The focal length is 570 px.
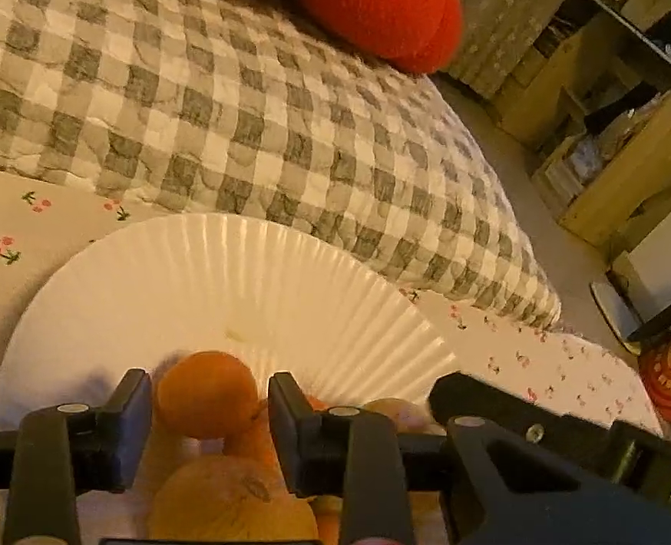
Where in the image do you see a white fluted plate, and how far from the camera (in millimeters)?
(227,282), 234 millimeters

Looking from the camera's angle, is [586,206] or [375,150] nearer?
[375,150]

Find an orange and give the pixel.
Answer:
[208, 392]

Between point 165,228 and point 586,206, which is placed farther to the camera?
point 586,206

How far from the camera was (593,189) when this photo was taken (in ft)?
5.972

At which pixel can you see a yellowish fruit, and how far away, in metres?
(227,504), 0.146 metres

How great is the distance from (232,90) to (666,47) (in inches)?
73.58

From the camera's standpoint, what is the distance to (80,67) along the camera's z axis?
22.9cm

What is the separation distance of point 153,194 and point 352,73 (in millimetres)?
182

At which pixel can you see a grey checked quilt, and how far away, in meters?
(73, 57), 0.227 meters

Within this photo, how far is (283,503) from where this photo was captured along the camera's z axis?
156 millimetres

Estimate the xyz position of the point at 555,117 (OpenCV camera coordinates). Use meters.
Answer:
(0.964, -0.637, 2.258)

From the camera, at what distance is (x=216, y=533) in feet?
0.461

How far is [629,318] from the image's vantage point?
1.715m

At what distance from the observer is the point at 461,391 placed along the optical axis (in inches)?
6.60

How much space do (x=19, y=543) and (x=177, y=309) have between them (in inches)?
6.30

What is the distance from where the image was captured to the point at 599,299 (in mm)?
1658

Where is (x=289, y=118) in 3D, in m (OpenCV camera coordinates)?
(-0.024, -0.083, 0.301)

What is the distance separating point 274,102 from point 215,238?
102 millimetres

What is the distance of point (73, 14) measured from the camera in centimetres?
23.4

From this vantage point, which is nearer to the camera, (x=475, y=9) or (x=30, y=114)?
(x=30, y=114)
